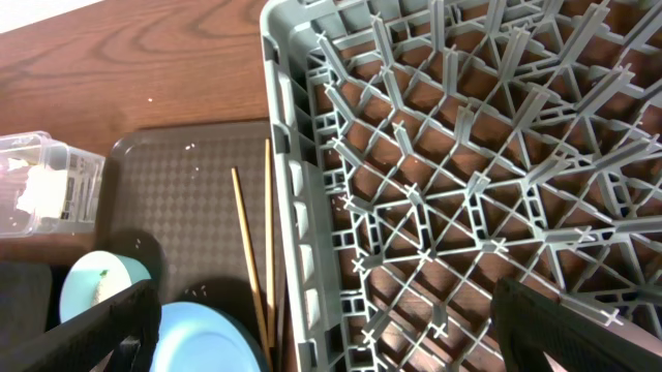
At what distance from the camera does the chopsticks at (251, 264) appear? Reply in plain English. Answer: It's 39.3 centimeters away.
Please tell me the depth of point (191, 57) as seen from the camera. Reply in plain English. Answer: Somewhere near 48.8 centimeters.
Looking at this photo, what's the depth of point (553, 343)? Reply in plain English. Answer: Its depth is about 6.4 centimeters.
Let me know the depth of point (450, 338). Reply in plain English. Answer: 31.2 centimeters or so.
